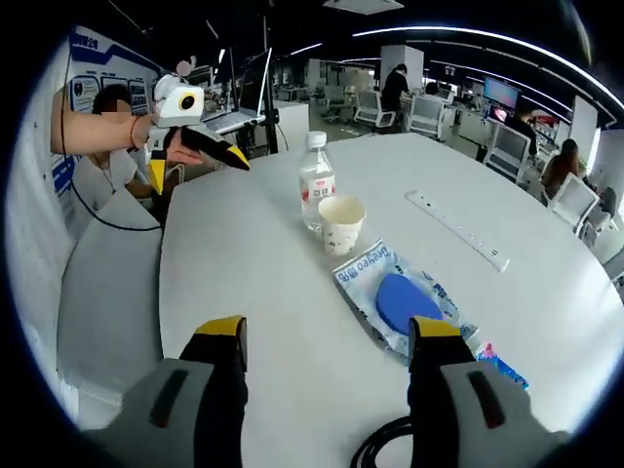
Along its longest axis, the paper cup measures 0.092m.
